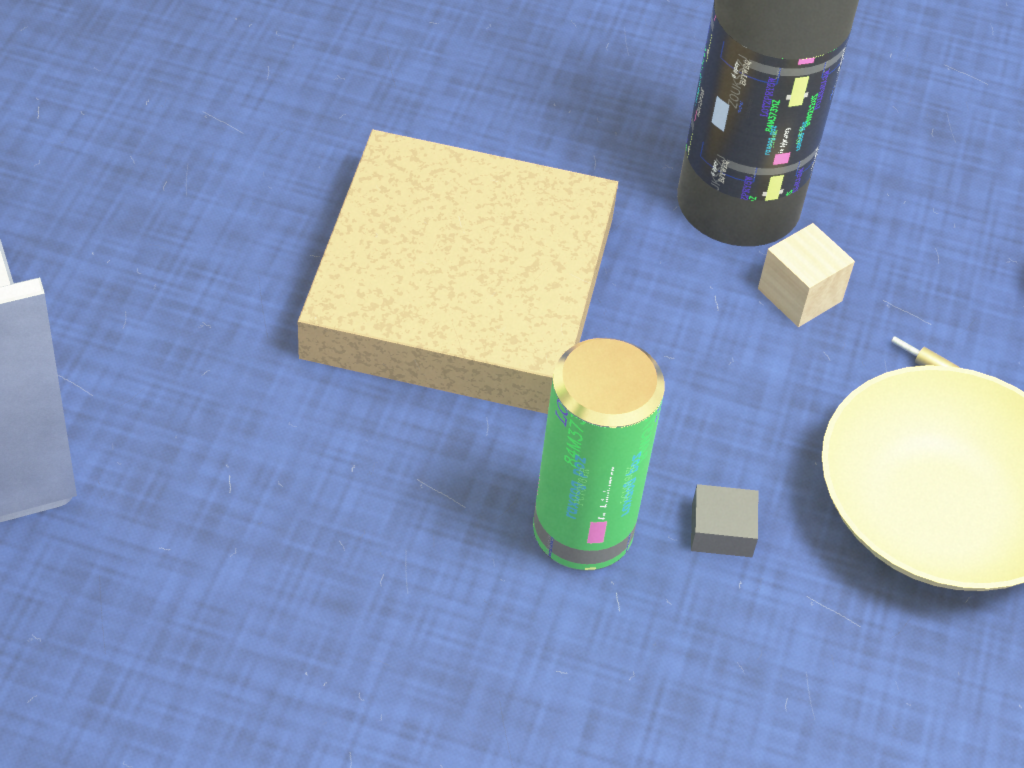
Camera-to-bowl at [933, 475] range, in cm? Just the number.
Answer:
105
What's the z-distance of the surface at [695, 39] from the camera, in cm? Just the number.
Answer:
126
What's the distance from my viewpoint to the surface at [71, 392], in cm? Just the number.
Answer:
105
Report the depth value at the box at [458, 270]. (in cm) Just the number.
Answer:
108
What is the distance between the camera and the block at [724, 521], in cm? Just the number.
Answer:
101
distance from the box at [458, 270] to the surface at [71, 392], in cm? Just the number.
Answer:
22
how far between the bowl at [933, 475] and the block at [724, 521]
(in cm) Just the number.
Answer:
13
